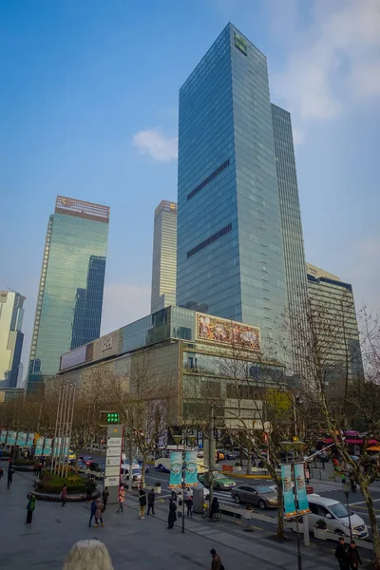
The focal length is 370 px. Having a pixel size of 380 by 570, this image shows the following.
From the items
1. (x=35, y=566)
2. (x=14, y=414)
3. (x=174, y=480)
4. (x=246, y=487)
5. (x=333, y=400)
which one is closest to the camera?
(x=35, y=566)

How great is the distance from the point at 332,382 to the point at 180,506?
21191 millimetres

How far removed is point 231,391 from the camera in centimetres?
6241

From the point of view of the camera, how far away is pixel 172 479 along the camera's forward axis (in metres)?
22.6

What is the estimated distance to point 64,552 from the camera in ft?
51.1

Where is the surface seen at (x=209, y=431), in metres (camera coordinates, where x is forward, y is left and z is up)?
(22.89, -1.19, -8.98)

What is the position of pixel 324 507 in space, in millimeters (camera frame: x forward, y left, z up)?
(19688, -7072, -11719)

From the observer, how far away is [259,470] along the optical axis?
46.2 m

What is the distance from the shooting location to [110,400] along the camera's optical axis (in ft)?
182

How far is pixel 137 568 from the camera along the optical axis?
13844mm

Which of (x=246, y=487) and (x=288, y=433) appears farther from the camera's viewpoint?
(x=288, y=433)

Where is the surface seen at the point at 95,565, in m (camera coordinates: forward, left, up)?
(5.60, 1.41, -4.20)

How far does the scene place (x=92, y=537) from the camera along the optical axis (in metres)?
17.8

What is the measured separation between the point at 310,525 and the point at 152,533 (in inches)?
327

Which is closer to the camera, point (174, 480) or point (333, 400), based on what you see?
point (174, 480)

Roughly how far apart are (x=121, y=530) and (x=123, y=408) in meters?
16.5

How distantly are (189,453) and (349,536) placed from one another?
971cm

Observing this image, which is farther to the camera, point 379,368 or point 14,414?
point 14,414

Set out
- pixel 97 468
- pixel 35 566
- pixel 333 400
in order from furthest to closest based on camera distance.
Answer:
pixel 97 468 → pixel 333 400 → pixel 35 566

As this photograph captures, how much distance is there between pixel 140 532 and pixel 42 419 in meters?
52.0

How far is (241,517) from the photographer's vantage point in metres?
22.2

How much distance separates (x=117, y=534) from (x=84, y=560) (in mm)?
15667

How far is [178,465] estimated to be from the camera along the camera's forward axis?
22.7 m
